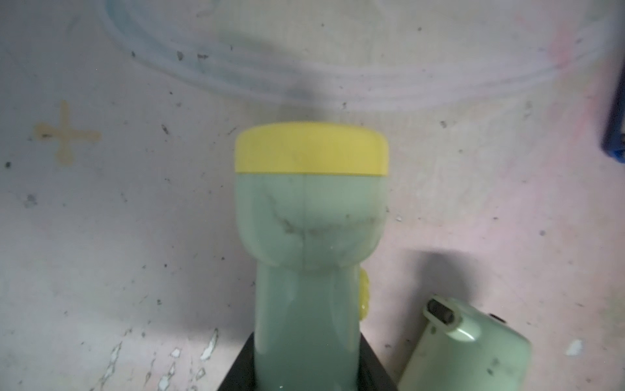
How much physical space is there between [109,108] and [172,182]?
0.036m

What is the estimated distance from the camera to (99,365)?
0.101m

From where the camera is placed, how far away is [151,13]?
89 mm

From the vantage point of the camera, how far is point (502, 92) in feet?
0.362

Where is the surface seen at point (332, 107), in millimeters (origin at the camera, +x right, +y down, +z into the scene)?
(13, -44, 101)

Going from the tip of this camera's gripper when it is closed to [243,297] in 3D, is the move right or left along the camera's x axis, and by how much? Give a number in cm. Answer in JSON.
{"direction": "left", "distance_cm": 3.0}

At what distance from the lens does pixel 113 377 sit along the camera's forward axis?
4.04 inches

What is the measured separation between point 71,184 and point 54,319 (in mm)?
57

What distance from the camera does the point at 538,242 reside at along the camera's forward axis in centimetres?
12.1

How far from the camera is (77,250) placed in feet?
0.312

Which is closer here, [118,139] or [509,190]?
[118,139]

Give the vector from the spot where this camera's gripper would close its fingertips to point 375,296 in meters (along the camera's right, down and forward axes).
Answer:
(0.036, -0.009, 0.017)

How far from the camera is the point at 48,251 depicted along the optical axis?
94 millimetres

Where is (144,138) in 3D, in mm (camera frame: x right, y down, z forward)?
(-69, -28, 94)

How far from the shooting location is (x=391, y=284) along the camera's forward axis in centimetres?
11.3

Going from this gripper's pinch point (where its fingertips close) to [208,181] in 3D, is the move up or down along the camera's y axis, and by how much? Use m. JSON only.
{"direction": "up", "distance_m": 0.062}

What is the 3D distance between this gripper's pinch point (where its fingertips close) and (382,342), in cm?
4.7

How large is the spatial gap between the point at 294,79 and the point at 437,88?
0.070 m

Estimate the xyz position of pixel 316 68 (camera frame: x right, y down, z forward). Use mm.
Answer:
(5, -59, 99)

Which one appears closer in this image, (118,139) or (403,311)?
(118,139)

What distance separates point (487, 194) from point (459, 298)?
5.4 cm

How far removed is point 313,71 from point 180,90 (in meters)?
0.058

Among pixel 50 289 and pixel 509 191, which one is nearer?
pixel 50 289

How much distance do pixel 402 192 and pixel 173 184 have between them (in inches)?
4.22

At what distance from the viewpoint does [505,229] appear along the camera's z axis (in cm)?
11.8
